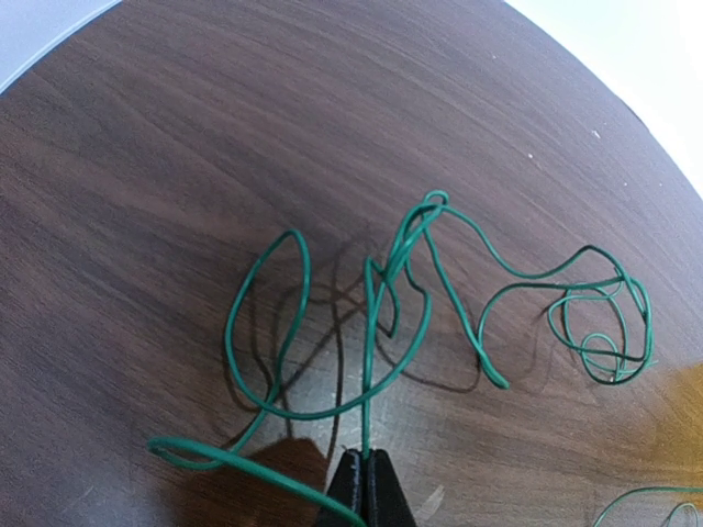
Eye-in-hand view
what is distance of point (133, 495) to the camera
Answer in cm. 8.7 cm
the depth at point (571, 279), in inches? 7.6 in
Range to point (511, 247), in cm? 18.2 cm
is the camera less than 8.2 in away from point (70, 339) yes
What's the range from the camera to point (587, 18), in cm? 33.8 cm
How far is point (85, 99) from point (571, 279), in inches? 10.7 in
